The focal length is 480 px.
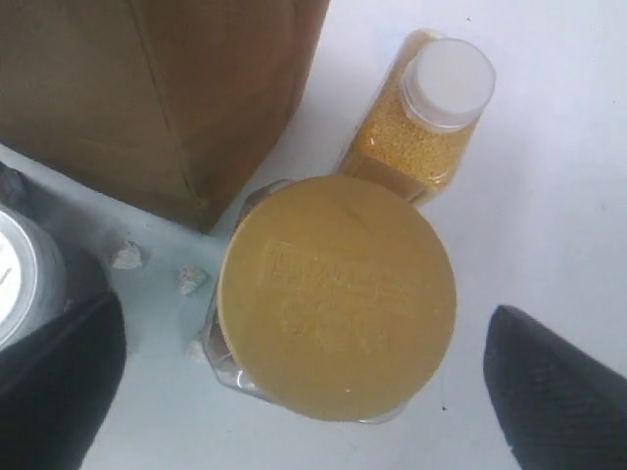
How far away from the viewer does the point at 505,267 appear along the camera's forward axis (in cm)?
36.5

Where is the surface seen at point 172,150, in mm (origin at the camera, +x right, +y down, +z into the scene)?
(-59, -27, 203)

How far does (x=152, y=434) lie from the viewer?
0.305 m

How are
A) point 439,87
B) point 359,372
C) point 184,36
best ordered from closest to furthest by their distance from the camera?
1. point 184,36
2. point 359,372
3. point 439,87

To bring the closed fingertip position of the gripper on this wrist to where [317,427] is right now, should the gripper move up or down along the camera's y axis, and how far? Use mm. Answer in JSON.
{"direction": "down", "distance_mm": 108}

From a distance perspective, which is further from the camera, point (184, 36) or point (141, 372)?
point (141, 372)

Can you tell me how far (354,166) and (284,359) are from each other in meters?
0.118

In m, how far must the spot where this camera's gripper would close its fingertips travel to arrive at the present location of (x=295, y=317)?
0.060

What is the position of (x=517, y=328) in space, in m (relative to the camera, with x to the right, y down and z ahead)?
(0.046, 0.026, 0.108)

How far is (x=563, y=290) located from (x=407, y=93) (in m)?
0.234

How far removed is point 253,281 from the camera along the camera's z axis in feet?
0.596

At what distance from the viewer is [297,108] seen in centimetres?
37.9

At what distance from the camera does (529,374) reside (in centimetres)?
10.2

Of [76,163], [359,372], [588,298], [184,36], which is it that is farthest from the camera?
[588,298]

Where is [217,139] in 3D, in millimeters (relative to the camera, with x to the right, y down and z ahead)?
(-45, -35, 231)

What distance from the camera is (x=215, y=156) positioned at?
0.802 ft

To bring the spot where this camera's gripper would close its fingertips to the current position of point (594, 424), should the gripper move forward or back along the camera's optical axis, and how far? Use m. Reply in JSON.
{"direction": "back", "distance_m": 0.038}

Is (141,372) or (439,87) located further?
(141,372)

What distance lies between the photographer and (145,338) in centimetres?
31.9

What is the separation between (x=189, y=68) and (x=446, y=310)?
0.424 ft

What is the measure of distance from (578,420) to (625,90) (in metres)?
0.432

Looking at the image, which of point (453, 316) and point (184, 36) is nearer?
point (184, 36)

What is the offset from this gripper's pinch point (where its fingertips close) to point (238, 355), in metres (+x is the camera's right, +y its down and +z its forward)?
(-0.026, 0.019, 0.054)

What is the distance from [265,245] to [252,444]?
18.4cm

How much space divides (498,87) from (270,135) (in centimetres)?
20.6

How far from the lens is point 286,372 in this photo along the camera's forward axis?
17.4 centimetres

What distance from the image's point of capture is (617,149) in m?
0.407
